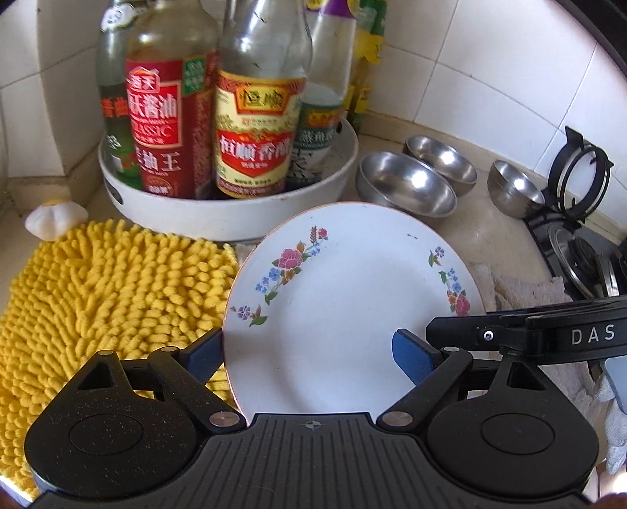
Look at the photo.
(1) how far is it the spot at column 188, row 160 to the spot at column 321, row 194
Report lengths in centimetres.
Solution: 11.8 cm.
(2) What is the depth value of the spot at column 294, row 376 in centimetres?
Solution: 14.9 cm.
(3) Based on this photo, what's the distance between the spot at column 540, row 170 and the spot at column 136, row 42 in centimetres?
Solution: 73.6 cm.
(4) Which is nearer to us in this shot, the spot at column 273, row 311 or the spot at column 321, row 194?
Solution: The spot at column 273, row 311.
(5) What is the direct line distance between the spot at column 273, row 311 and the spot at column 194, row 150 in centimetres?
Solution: 12.7 cm.
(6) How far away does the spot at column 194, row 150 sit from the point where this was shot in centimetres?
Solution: 18.4 cm.
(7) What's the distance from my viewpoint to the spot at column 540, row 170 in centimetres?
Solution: 49.3 cm.
